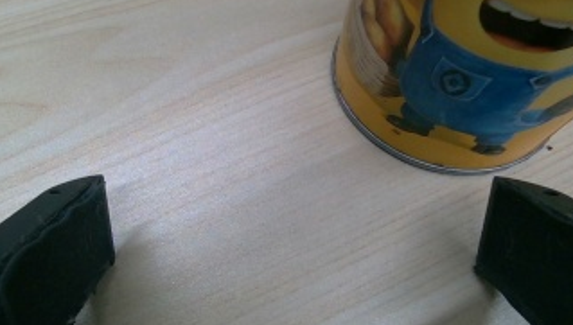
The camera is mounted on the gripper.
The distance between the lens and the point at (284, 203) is 104 millimeters.
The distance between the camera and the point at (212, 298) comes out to 91 millimeters.
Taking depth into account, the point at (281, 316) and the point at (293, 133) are 51 millimeters apart.
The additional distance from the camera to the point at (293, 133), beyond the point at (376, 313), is 22 millimeters.
